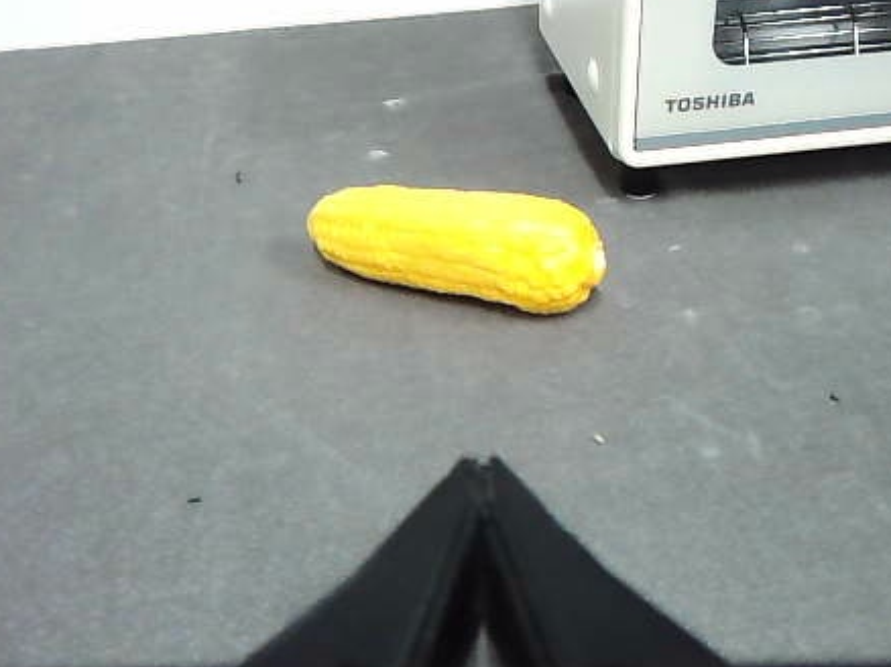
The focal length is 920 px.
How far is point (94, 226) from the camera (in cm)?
45.2
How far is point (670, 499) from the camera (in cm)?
28.5
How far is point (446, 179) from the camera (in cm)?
48.1
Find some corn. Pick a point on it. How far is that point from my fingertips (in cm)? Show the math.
Where the fingertips would meet: pixel (486, 524), depth ~ 12.3 cm
Corn: pixel (525, 251), depth ~ 35.1 cm
Forward = object depth - fingertip depth = 35.1 - 12.3 = 22.8 cm
Right of the fingertips ~ 1.7 cm
Down from the fingertips ~ -4.9 cm
Distance = sqrt(forward**2 + right**2 + down**2) = sqrt(22.8**2 + 1.7**2 + (-4.9)**2) = 23.4 cm
